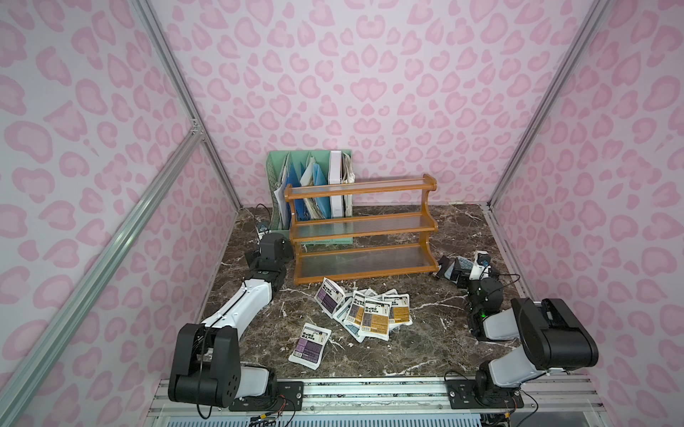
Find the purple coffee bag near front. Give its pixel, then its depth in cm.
(309, 348), 82.8 cm
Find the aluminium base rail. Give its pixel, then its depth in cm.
(355, 402), 74.2 cm
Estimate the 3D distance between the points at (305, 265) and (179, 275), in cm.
42.4
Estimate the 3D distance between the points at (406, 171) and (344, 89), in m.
0.42
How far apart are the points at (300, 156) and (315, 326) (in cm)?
63.8
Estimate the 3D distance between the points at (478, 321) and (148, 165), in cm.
100.8
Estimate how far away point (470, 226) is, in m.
1.15
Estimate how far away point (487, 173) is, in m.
1.15
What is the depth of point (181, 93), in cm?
85.1
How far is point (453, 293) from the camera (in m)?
0.96
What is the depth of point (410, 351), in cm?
83.1
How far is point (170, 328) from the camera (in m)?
0.82
